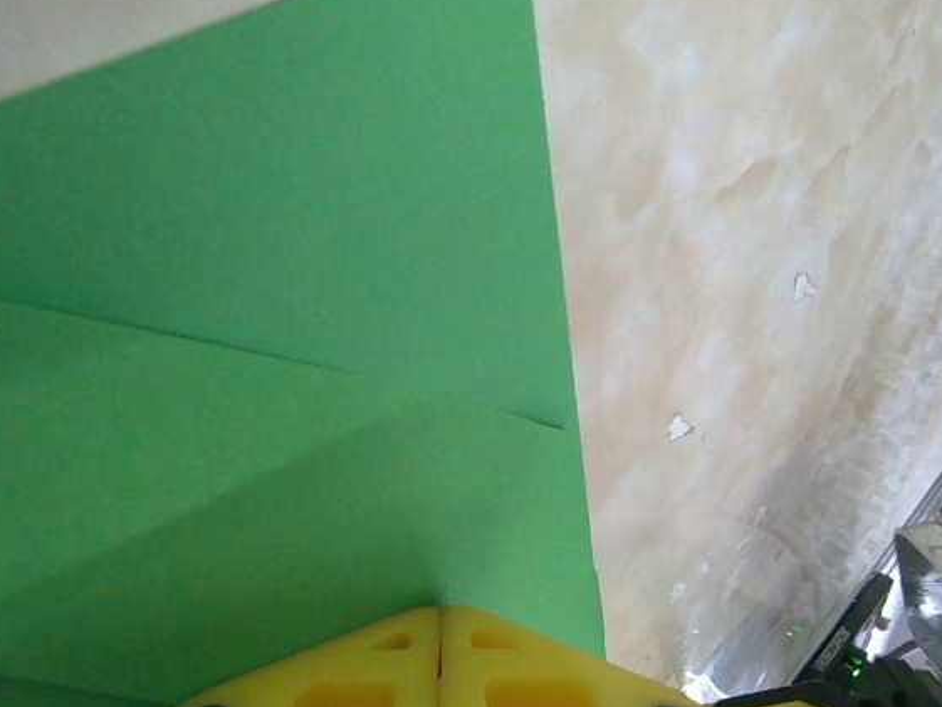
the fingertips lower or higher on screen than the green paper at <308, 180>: lower
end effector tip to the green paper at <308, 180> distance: 0.065 m
